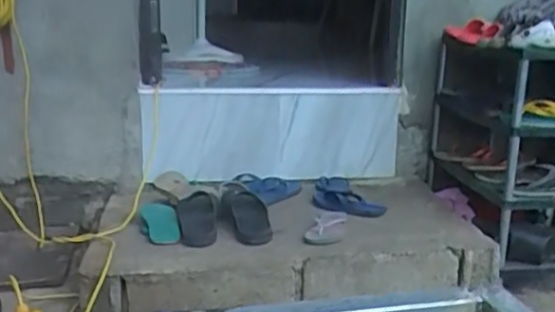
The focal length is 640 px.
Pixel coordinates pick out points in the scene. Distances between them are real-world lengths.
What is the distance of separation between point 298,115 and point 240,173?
0.829ft

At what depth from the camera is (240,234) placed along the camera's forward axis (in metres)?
1.61

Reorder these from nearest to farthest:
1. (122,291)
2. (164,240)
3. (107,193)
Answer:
(122,291) → (164,240) → (107,193)

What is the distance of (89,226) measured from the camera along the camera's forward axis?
1880 millimetres

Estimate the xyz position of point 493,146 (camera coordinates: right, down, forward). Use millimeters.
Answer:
(633, -28, 1854)

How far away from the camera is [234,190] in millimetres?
1736

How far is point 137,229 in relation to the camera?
5.315 ft

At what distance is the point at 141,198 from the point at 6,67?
0.52m

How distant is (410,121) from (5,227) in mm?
1239

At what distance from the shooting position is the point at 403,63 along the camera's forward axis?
1921mm

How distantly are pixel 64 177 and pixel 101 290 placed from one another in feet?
1.87

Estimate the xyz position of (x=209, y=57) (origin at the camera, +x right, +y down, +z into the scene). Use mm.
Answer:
(-253, -365, 2374)

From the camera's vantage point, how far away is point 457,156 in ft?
6.41

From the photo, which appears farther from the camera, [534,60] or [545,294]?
[545,294]

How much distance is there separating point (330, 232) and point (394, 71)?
648 millimetres

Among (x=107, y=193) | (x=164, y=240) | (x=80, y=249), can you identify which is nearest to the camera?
(x=164, y=240)

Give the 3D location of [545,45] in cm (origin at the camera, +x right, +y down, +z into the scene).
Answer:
(60.5, -25.1, 143.3)

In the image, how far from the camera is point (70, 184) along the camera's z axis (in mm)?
1865

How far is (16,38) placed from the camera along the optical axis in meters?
1.52

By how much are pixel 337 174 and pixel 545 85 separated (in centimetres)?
68.6

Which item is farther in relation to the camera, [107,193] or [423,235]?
[107,193]

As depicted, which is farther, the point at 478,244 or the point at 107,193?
the point at 107,193

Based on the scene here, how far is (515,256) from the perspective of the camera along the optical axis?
5.308 feet
